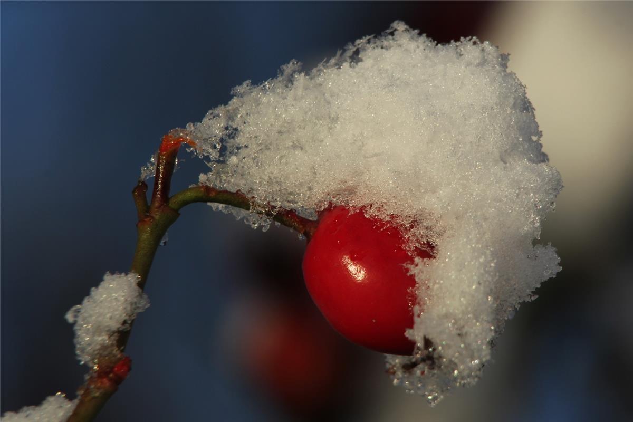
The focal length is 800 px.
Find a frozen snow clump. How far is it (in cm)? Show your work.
Position in the image: (412, 173)
Edges: (285, 66), (532, 294)
Size in pixels = √((532 − 285)² + (294 − 66)²) = 336 px
Real size ≈ 2.6 cm
Distance = focal length × real size / size in pixels = 800 × 2.6 / 336 = 6.2 cm
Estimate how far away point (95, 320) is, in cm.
6.0
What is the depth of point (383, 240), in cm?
6.0
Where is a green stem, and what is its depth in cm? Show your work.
Position in the image: (243, 204)
Edges: (175, 194), (316, 224)
Size in pixels = √((316 − 175)² + (224 − 194)²) = 144 px
Real size ≈ 1.1 cm
Distance = focal length × real size / size in pixels = 800 × 1.1 / 144 = 6.1 cm
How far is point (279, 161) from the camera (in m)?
0.06
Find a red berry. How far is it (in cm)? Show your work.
Position in the image: (363, 279)
Edges: (331, 210), (395, 353)
Size in pixels = √((395 − 331)² + (353 − 210)²) = 157 px
Real size ≈ 1.2 cm
Distance = focal length × real size / size in pixels = 800 × 1.2 / 157 = 6.1 cm
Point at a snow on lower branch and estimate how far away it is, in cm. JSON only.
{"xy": [105, 316], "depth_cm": 5.9}
